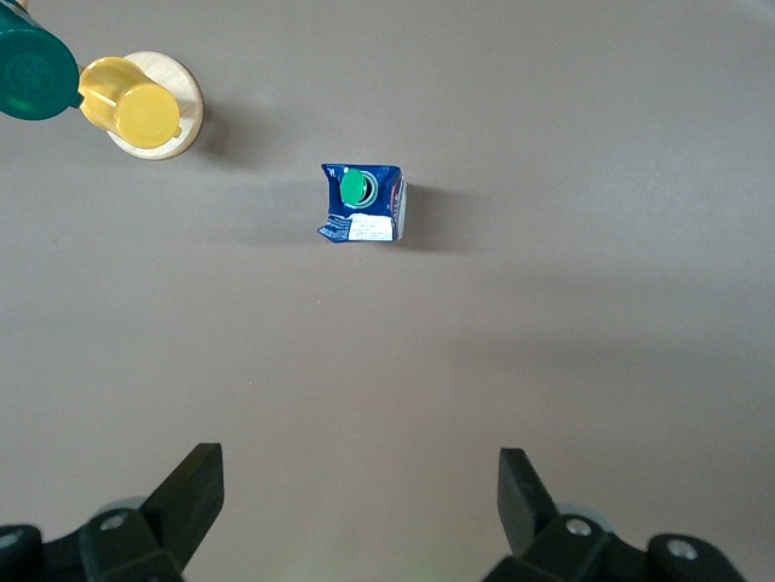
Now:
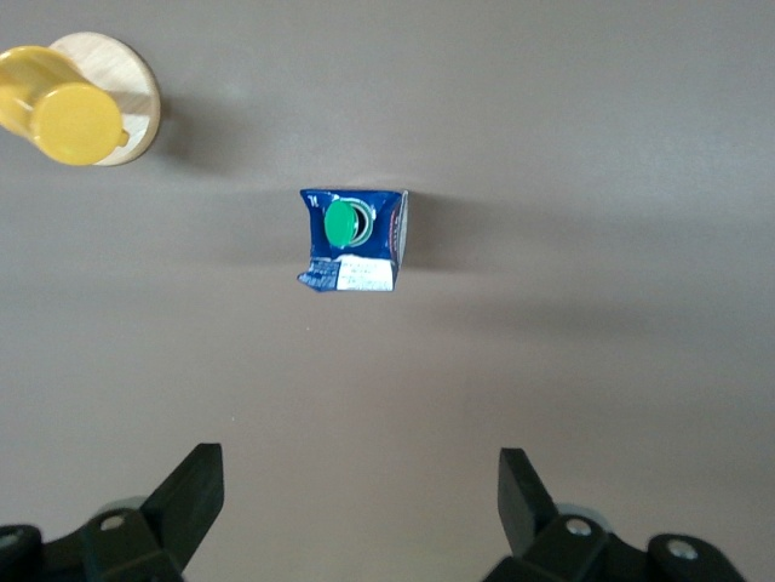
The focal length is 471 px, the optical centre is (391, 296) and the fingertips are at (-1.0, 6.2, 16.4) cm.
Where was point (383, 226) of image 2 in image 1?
[385, 192]
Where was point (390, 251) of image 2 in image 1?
[391, 211]
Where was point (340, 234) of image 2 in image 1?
[352, 196]
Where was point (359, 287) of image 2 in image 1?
[366, 238]
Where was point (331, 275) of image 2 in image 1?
[344, 230]
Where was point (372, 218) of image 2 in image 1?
[377, 186]
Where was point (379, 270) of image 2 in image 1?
[382, 225]
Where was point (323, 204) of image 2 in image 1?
[339, 174]
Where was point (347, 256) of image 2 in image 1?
[357, 215]
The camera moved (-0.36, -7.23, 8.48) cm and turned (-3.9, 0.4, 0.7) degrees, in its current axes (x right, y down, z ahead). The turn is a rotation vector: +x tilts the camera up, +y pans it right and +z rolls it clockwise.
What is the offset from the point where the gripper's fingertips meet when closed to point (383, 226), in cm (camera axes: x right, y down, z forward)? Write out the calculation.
Match in image 1: (385, 192)
Lens distortion: small
Without the rotation = (385, 192) rotated by (3.9, -0.4, -0.7) degrees = (380, 158)
Disparity in y = 158 - 226 = -68 px
Pixels from centre = 158 - 296 = -138 px
Depth = (focal length × move down - pixels from centre × move ahead) / disparity = (471 × (-7.23) - (-138) × 8.48) / (-68) = (-3405.33 - (-1170.24)) / (-68) = -2235.09 / (-68) = 32.9 cm
Right of the camera = (x - centre x) × depth / focal length = (383 - 391) × 32.9 / 471 = -0.6 cm
Down from the camera = (y - centre y) × depth / focal length = (226 - 296) × 32.9 / 471 = -4.9 cm
From the fingertips = (right, down, depth) - fingertips = (-0.6, -4.9, 32.9) - (-1.0, 6.2, 16.4) = (0.4, -11.1, 16.5) cm
Between the fingers? no
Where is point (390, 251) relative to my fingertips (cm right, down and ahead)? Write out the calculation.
Match in image 1: (391, 211)
Lens distortion: small
Without the rotation = (391, 211) rotated by (3.9, -0.4, -0.7) degrees = (386, 177)
Disparity in y = 177 - 251 = -74 px
Pixels from centre = 177 - 296 = -119 px
Depth = (focal length × move down - pixels from centre × move ahead) / disparity = (471 × (-7.23) - (-119) × 8.48) / (-74) = (-3405.33 - (-1009.12)) / (-74) = -2396.21 / (-74) = 32.4 cm
Right of the camera = (x - centre x) × depth / focal length = (390 - 391) × 32.4 / 471 = -0.1 cm
Down from the camera = (y - centre y) × depth / focal length = (251 - 296) × 32.4 / 471 = -3.1 cm
From the fingertips = (right, down, depth) - fingertips = (-0.1, -3.1, 32.4) - (-1.0, 6.2, 16.4) = (0.9, -9.3, 16.0) cm
Between the fingers? no
